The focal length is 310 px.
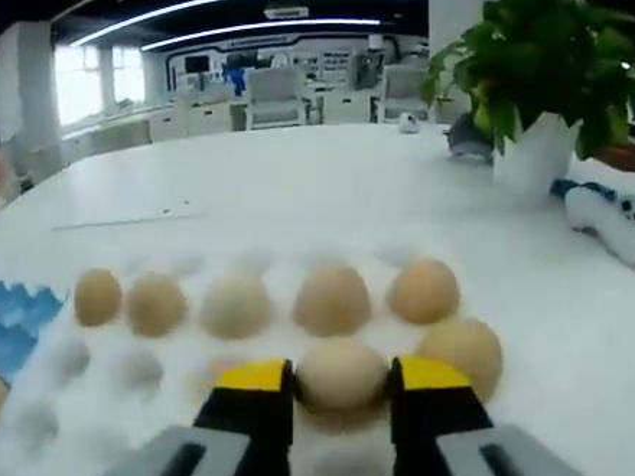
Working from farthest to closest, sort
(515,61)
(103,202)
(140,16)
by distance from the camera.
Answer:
(140,16), (103,202), (515,61)

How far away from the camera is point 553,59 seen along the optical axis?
0.224 metres

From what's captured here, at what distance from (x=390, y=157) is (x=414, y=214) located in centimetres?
24.1

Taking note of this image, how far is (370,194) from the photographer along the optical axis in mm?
391

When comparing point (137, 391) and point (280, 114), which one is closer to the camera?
point (137, 391)

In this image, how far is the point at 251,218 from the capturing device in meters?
0.347

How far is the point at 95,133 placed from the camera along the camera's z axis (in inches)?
92.41

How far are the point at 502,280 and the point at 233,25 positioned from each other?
674.9cm

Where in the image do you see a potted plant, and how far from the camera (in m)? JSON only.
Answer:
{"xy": [543, 64], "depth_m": 0.232}

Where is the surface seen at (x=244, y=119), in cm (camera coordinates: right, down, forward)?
(-64.7, -102.0, 244.0)

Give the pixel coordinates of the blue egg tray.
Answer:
[15,302]

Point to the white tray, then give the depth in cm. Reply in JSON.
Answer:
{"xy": [152, 403], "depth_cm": 11.2}

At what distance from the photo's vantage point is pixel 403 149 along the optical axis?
1.941 feet

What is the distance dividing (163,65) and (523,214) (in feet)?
24.804

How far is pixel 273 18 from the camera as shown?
4.966 metres

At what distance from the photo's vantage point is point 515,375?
14.0cm

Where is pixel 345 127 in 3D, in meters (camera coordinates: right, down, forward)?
(0.076, -0.310, 0.812)

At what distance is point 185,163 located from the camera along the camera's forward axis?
58.7cm

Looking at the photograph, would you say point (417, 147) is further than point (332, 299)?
Yes

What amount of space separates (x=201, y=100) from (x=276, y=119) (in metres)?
0.734
